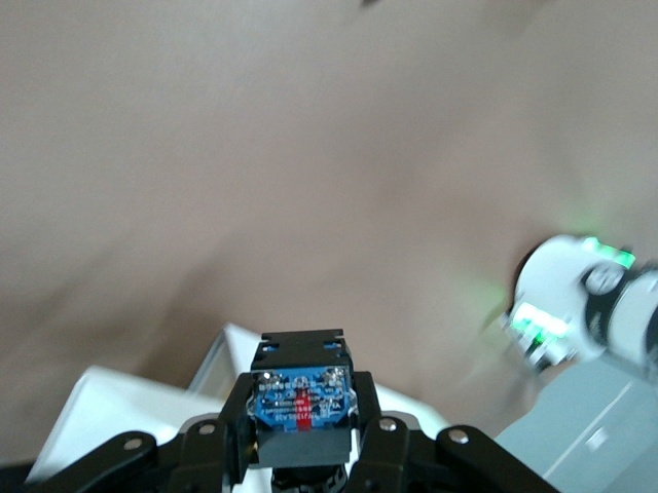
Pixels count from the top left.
1. Under 50 centimeters from the camera, the point at (58,430)? Yes or no?
yes
2. Need to know the nearer one: the point at (478,149) or the red button @ (300,406).
red button @ (300,406)
3. At what distance from the camera does the point at (25,457) appear in cm? Digits only.
43.4
4. Estimate the real-world distance between the red button @ (300,406) and the point at (58,430). (Unit: cm) Digits only.
27.0
5. Measure how far the point at (314,29) and the point at (25,457) are from each other. (Unit: cm) Digits only.
56.6
